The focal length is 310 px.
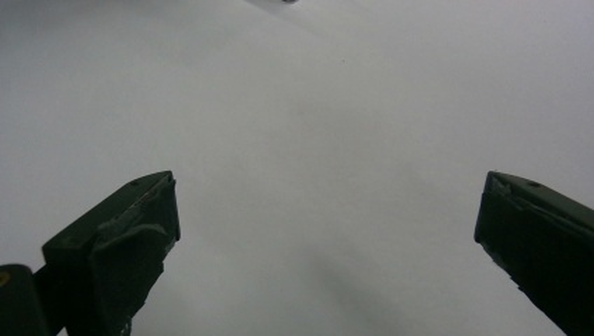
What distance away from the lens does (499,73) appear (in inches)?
9.12

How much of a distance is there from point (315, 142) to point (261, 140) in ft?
0.117

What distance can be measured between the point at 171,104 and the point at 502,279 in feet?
0.746

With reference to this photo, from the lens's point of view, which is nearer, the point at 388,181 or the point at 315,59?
the point at 388,181

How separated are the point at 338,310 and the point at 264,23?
233mm

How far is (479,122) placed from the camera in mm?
207

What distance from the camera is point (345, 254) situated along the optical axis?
0.161 metres

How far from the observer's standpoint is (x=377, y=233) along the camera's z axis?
6.59 inches

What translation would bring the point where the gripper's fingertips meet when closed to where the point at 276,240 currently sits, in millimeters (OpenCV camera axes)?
(-20, 33, 53)

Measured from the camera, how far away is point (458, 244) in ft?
0.538

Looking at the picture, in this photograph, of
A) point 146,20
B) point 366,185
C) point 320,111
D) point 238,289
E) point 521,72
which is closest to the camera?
point 238,289

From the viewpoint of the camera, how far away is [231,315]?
146 millimetres

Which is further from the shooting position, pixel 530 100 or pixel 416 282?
pixel 530 100

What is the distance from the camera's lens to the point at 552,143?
0.648ft

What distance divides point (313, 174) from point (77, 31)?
241 mm

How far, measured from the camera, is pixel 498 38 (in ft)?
0.831

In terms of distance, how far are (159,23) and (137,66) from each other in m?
0.055

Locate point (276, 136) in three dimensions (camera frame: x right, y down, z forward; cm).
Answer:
(-1.3, -2.1, 20.1)

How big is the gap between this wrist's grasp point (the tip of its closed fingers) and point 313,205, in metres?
0.065

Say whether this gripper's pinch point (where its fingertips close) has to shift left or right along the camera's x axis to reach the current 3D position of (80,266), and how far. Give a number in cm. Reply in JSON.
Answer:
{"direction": "left", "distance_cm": 4.9}

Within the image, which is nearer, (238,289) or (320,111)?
(238,289)

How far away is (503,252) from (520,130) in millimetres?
163

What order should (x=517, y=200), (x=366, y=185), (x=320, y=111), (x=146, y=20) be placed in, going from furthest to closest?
(x=146, y=20)
(x=320, y=111)
(x=366, y=185)
(x=517, y=200)

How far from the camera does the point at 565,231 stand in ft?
0.210

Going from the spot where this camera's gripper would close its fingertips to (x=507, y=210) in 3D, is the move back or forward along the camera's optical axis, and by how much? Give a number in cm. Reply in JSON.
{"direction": "back", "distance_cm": 3.5}

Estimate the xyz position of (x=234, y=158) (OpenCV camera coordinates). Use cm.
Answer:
(-3.9, -0.6, 19.2)

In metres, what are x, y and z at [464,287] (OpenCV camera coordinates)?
(0.085, 0.061, 0.153)
